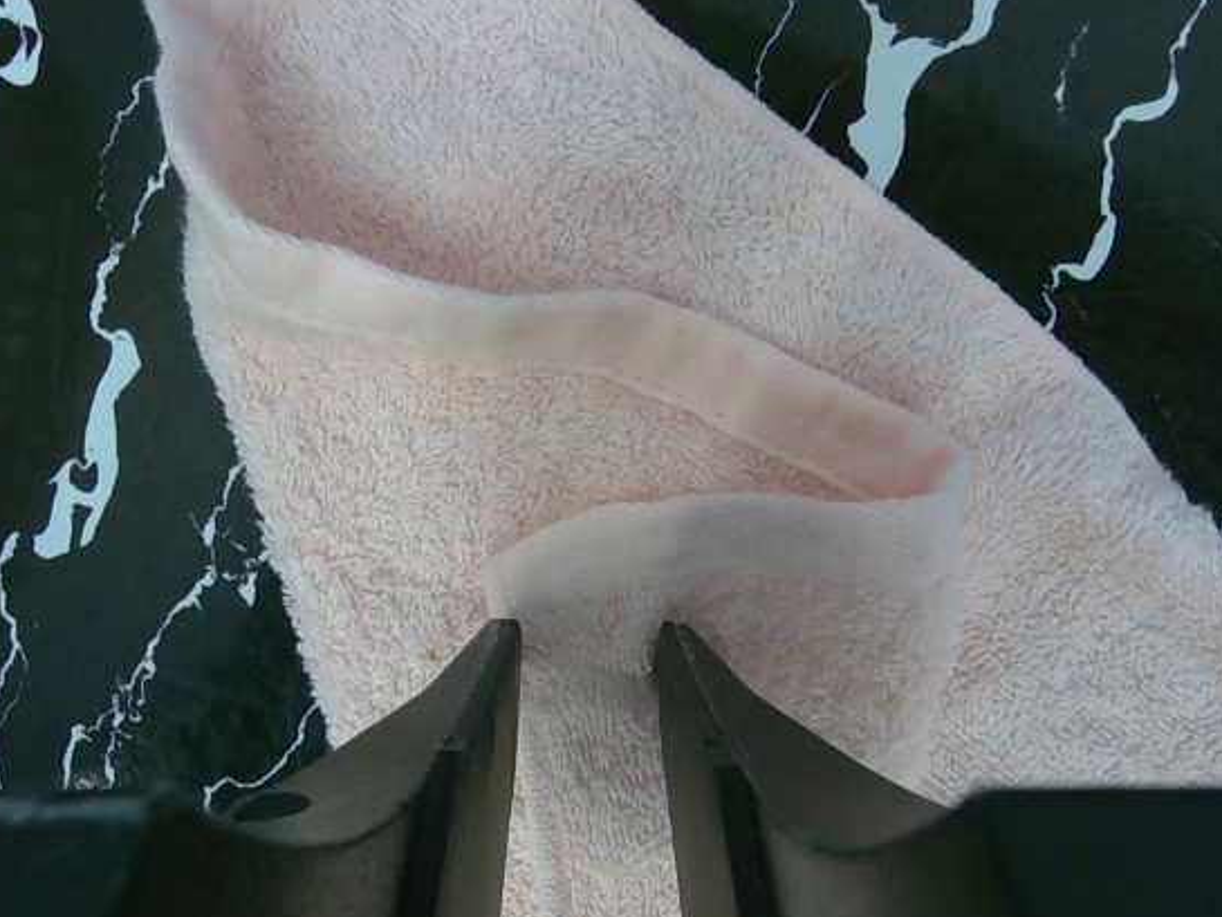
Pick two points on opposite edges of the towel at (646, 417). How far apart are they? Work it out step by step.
Real size ≈ 12.9 cm
Edge pixels: (285, 580), (972, 271)
Size in the image = sqrt((972 - 285)^2 + (580 - 271)^2) = 753 px
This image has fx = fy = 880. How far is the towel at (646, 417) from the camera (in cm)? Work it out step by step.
Distance = focal length * real size / size in the image = 880 * 12.9 / 753 = 15.1 cm
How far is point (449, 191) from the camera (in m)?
0.147
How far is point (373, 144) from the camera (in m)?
0.148
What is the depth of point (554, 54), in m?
0.141
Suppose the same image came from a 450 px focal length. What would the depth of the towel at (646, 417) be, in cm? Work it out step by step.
Distance = focal length * real size / size in the image = 450 * 12.9 / 753 = 7.7 cm
